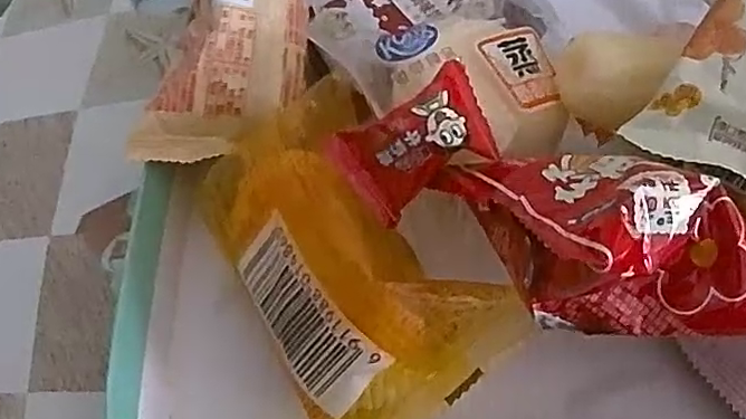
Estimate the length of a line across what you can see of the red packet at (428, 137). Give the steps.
Actual size ≈ 4.0 cm
Edges: (353, 188), (478, 104)
Size in pixels = sqrt((478 - 353)^2 + (188 - 104)^2) = 151 px
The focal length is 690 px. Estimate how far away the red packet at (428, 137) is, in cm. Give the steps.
Depth = focal length * actual size / size in pixels = 690 * 4.0 / 151 = 18.3 cm
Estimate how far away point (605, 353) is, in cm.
20.9
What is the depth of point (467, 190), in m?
0.172
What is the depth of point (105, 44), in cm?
28.3
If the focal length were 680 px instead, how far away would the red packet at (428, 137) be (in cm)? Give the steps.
Depth = focal length * actual size / size in pixels = 680 * 4.0 / 151 = 18.0 cm
